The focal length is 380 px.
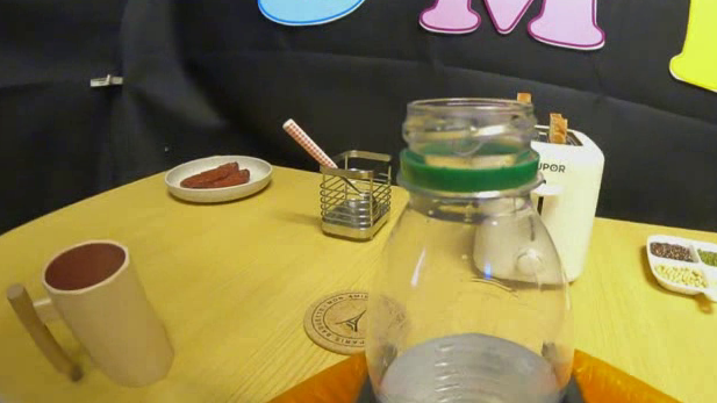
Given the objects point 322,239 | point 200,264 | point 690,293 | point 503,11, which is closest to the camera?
point 690,293

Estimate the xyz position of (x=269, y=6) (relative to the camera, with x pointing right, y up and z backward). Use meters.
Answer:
(-0.233, 0.480, -0.730)

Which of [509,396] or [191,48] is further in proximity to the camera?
[191,48]

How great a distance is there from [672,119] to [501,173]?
69.6cm

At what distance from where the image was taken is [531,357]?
0.081 metres

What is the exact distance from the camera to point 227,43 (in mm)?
806

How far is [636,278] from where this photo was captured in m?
0.345

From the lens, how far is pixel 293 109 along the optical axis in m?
0.781

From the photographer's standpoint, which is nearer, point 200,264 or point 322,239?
point 200,264

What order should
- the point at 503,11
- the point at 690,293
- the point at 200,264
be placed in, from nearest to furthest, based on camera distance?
the point at 690,293, the point at 200,264, the point at 503,11

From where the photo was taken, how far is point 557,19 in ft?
1.738

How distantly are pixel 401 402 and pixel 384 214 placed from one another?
437 mm

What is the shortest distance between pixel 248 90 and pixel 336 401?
83.3 cm

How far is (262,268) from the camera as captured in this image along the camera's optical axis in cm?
41.7

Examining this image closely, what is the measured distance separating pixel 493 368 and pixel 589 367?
5.1cm

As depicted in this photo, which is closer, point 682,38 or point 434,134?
point 434,134

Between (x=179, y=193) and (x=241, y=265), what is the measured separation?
26.7 centimetres

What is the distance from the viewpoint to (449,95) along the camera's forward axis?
643 mm

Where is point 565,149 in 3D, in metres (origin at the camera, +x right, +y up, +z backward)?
(0.189, 0.057, -0.312)

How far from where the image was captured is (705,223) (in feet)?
1.729

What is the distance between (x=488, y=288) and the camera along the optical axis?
0.271ft

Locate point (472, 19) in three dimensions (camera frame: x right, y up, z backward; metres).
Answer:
(0.180, 0.375, -0.585)

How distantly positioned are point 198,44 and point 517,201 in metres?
1.007
